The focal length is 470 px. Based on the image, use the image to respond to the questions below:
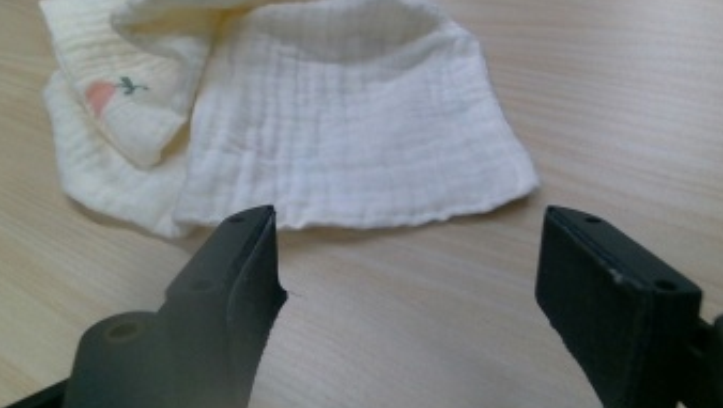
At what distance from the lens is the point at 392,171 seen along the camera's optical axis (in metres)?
0.185

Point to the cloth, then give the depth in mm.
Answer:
(343, 114), 211 mm

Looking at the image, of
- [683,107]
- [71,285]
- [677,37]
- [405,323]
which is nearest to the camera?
[405,323]

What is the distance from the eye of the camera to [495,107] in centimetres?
20.3

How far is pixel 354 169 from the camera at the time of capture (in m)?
0.188

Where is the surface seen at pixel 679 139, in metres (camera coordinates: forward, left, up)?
(0.182, -0.126, 0.026)

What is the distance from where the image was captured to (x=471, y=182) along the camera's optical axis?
0.584ft

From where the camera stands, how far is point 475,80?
0.714 feet

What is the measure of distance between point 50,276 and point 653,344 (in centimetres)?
18.5

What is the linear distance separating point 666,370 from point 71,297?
174 mm

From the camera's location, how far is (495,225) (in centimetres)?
16.4

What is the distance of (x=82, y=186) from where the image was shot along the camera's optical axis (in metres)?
0.192

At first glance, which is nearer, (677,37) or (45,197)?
(45,197)

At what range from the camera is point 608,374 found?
73 millimetres

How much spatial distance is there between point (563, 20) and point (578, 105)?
71 millimetres

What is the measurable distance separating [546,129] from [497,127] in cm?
2.0

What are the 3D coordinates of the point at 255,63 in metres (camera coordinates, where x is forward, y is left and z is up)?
(0.222, 0.050, 0.067)

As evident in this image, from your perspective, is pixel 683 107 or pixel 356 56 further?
pixel 356 56
